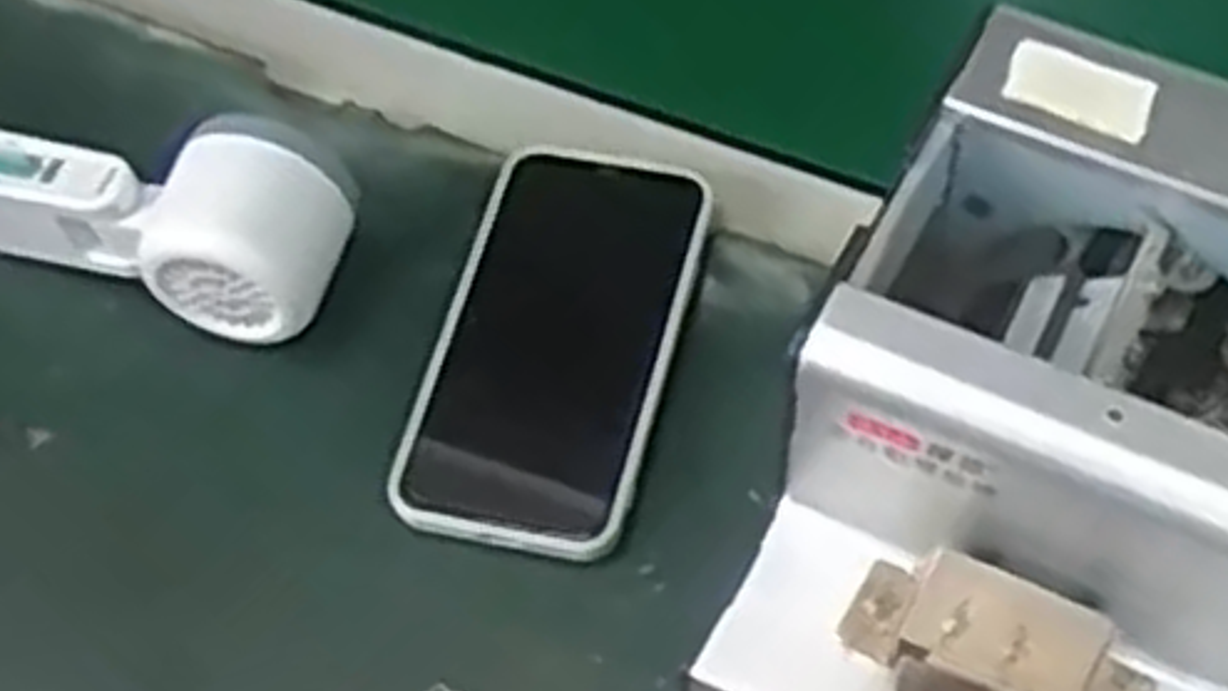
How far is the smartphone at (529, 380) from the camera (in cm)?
53.7
